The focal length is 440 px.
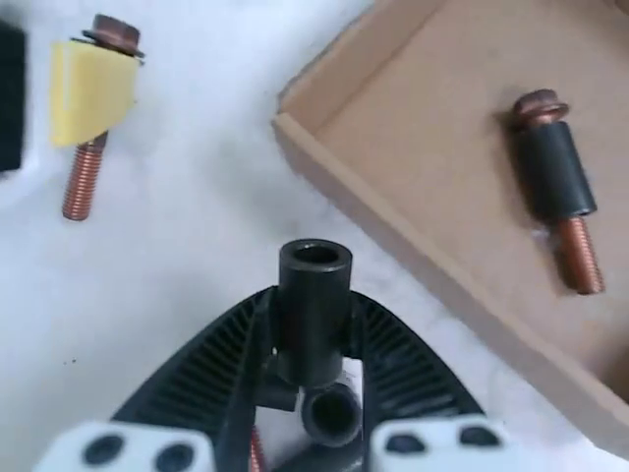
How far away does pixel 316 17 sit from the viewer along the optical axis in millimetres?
184

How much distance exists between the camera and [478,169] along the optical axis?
0.173 metres

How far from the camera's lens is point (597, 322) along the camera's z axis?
0.538ft

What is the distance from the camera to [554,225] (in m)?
0.167

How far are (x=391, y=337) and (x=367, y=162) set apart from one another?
8.7 centimetres

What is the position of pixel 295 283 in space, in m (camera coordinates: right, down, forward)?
(-0.007, 0.012, 0.108)

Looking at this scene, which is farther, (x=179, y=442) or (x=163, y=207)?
(x=163, y=207)

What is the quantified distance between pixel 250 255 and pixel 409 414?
0.099m

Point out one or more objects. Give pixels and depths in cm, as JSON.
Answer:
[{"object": "sleeve", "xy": [314, 286], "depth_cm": 10.7}, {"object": "cardboard box", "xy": [442, 117], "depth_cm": 17.6}]

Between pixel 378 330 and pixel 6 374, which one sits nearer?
pixel 378 330

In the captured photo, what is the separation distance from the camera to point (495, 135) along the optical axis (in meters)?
0.175

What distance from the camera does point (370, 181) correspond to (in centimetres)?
17.2

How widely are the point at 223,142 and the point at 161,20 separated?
0.059 metres

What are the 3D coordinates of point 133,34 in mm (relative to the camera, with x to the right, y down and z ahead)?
(-66, -69, 153)

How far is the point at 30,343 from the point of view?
0.159 metres

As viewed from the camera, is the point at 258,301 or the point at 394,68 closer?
the point at 258,301

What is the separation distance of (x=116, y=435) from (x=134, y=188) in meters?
0.117

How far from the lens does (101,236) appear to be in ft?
0.548
